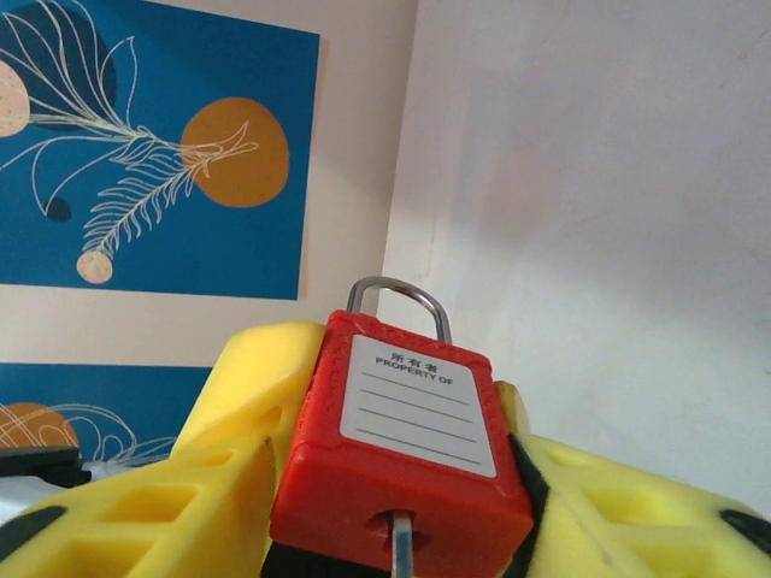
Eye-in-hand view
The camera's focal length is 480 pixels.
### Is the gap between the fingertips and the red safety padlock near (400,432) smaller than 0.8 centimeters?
nope

